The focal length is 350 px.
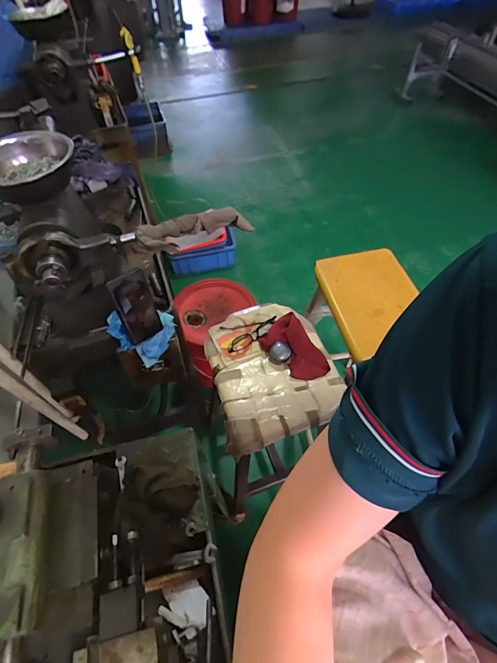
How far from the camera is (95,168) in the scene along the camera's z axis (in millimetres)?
830

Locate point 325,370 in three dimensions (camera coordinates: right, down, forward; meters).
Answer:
(0.163, 0.083, 0.741)

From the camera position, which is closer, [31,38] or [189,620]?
[189,620]

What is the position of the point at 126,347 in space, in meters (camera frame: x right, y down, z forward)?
(-0.260, 0.034, 0.747)

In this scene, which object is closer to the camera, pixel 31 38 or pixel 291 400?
pixel 291 400

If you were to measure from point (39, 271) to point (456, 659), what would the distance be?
0.78 metres

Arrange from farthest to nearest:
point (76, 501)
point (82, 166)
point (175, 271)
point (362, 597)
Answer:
point (175, 271) → point (82, 166) → point (76, 501) → point (362, 597)

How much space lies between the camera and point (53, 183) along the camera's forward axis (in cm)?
61.8

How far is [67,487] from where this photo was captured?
470 millimetres

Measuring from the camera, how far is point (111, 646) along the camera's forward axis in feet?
1.11

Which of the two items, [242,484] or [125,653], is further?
[242,484]

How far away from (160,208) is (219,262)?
49.3 centimetres

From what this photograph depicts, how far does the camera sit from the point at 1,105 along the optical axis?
60.37 inches

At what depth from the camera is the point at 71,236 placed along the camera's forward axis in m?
0.63

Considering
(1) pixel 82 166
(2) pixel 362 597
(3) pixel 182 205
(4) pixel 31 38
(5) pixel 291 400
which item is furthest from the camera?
(3) pixel 182 205

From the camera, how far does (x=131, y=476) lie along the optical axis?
0.58 meters

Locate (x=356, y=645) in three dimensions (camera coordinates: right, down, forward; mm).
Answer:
(93, 270, 302)

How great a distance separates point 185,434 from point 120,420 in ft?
2.25

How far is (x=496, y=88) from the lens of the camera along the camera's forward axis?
107.4 centimetres

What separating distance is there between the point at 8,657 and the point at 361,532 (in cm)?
34.8

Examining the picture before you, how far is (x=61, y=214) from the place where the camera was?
65.0cm

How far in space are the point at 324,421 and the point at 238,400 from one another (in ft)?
0.58

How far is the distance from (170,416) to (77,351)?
22.84 inches
